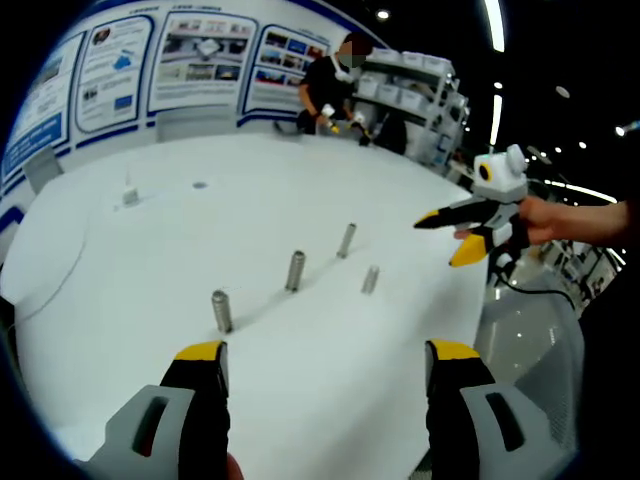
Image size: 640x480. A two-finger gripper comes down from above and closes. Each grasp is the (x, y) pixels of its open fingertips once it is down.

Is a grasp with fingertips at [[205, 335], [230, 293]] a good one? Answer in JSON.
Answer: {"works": true}

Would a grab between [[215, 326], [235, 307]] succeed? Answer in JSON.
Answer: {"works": true}

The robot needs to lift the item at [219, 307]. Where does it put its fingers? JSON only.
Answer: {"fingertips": [[204, 318], [242, 311]]}

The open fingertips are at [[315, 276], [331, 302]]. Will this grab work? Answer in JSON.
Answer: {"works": false, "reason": "misses"}

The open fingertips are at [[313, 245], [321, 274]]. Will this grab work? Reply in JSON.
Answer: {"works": false, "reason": "misses"}

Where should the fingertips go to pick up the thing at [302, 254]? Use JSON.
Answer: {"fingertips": [[279, 270], [310, 277]]}

